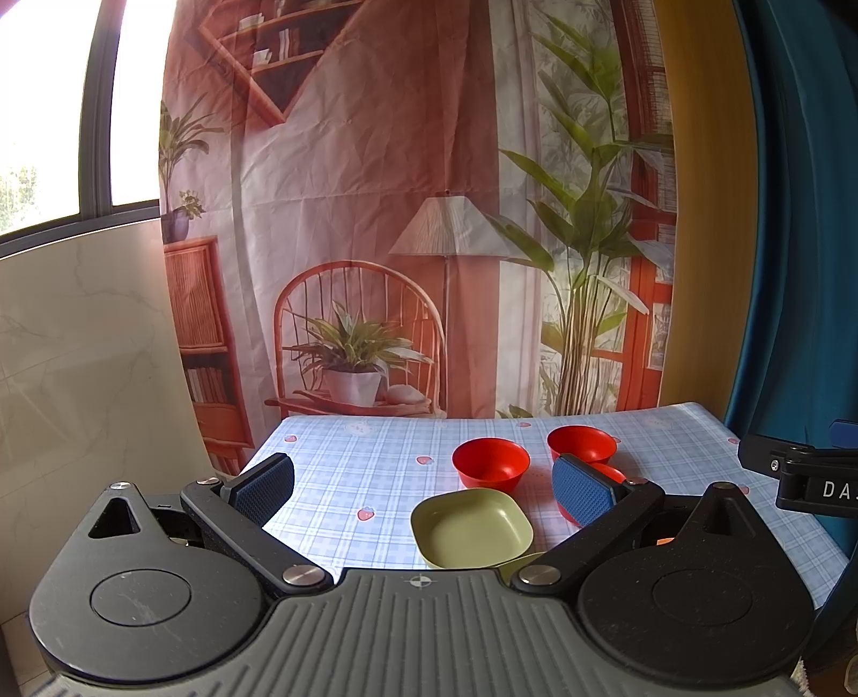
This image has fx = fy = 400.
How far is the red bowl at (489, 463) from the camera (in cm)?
62.4
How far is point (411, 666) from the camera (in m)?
0.041
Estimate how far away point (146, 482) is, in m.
1.055
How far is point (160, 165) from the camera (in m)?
0.817
